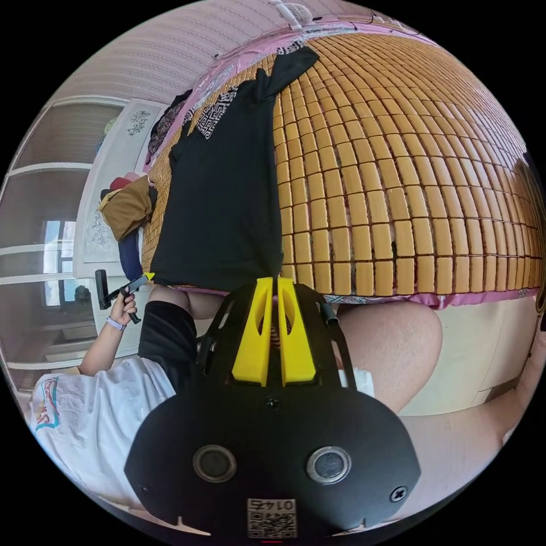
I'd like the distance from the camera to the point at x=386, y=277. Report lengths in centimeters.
about 13.7 cm
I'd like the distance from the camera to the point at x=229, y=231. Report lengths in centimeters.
about 25.3 cm
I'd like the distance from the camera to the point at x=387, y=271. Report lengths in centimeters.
about 13.7 cm
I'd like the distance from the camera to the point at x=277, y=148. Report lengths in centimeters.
about 19.8 cm
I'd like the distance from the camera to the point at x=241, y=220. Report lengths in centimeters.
about 24.0 cm
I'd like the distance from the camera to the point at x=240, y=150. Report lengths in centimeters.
about 23.4 cm
